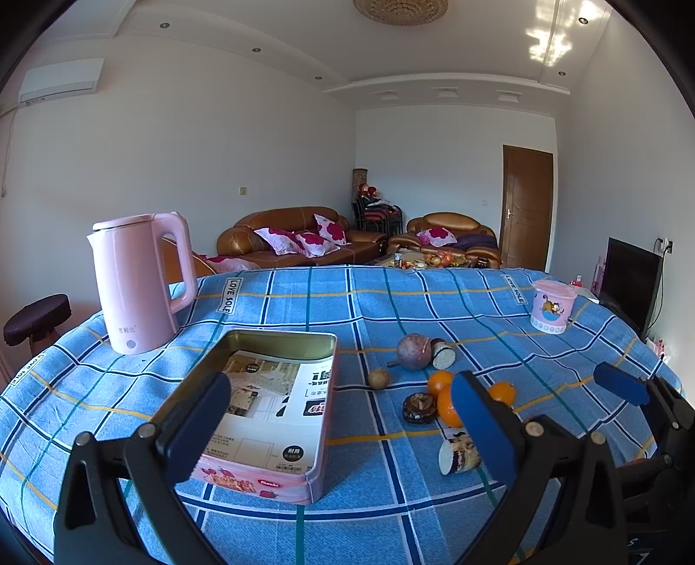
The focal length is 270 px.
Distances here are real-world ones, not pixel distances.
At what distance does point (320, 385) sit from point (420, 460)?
0.144 metres

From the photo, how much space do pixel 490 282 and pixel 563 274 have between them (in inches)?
147.83

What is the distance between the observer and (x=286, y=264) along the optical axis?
2129mm

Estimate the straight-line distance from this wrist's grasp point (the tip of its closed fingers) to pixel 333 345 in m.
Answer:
0.191

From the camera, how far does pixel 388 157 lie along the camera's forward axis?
409.7cm

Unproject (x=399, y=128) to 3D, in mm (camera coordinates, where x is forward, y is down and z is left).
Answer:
(3821, -2902, -1032)

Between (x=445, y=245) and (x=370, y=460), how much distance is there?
3.432m

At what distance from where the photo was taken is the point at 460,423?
0.215m

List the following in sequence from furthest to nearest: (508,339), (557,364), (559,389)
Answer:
(508,339), (557,364), (559,389)

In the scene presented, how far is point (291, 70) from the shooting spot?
2518mm

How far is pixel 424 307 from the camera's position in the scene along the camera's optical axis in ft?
1.588

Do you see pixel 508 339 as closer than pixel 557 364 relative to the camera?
No

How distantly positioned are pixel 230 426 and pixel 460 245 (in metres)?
3.550

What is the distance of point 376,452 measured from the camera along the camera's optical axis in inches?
8.19

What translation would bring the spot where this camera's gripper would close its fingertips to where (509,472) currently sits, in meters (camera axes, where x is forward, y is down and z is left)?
(-0.076, 0.017, -0.051)

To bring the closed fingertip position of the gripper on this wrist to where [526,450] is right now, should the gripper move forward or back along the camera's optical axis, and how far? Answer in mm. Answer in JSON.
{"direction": "back", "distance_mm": 75}

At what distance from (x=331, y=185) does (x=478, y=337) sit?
397.8 cm

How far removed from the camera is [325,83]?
299.8 centimetres

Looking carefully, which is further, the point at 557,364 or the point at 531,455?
the point at 557,364

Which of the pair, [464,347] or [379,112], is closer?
[464,347]

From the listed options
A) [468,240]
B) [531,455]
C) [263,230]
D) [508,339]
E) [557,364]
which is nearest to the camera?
[531,455]

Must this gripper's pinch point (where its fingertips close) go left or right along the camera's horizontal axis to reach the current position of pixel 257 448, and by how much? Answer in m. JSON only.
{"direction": "left", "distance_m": 0.075}

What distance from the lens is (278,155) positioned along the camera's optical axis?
2899mm

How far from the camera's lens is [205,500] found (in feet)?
0.482

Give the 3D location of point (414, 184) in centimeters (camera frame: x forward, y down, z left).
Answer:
(402.5, -187.0, -123.7)

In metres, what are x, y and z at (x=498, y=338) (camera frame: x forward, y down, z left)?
(0.378, 0.068, -0.260)

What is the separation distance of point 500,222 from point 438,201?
1.074 m
